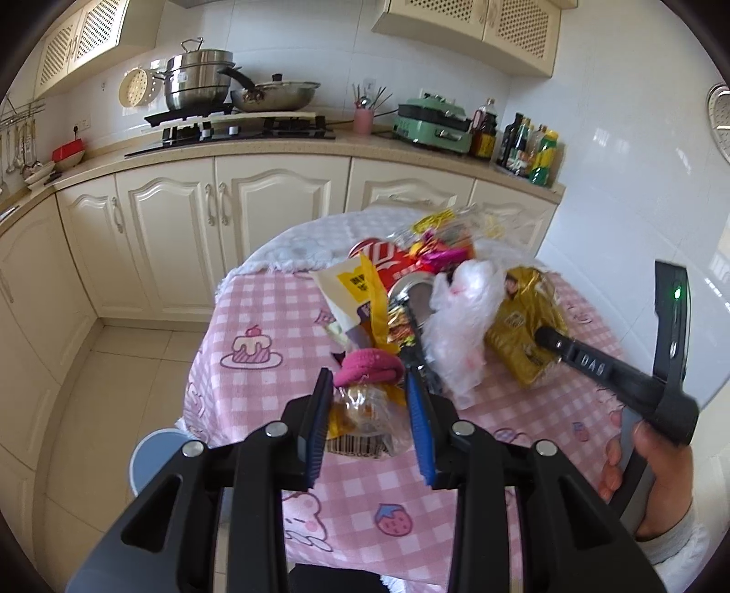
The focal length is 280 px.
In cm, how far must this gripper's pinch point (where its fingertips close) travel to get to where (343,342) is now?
12.3

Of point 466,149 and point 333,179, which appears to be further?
point 466,149

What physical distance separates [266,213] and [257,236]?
0.088 m

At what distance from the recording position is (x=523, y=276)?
0.825 ft

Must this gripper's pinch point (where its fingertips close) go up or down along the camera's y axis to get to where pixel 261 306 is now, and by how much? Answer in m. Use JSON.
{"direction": "up", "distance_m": 0.033}

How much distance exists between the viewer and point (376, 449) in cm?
11.0

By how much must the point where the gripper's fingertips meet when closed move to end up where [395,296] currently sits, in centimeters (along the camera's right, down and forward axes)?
(2.3, -4.2, 10.3)

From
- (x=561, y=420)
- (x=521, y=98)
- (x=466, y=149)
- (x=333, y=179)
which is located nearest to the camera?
(x=561, y=420)

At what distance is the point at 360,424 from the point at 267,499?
0.208ft

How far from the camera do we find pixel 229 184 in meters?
0.716

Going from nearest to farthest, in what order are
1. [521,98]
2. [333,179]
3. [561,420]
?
[561,420] → [333,179] → [521,98]

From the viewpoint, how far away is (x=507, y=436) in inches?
7.77

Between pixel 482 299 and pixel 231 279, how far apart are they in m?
0.274

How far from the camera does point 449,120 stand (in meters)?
0.768

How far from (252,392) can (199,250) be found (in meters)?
0.846

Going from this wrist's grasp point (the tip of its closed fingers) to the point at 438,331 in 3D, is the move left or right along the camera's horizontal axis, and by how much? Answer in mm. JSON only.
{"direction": "right", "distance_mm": 50}

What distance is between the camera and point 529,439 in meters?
0.194

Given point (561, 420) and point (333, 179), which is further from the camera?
point (333, 179)

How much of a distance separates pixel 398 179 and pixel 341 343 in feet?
2.251

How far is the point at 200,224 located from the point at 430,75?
1.197m

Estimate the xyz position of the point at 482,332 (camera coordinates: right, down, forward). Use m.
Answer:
(0.076, 0.018, 0.176)

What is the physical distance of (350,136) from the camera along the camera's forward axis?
0.876 m

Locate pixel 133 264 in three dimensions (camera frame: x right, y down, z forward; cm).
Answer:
(-91.3, -15.8, 80.6)

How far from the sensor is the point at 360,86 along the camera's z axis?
3.246 ft

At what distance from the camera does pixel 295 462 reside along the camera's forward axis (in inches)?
2.61

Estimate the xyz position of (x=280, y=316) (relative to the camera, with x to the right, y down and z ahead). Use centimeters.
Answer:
(-8.7, 1.1, 27.0)

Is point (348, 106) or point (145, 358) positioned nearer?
point (145, 358)
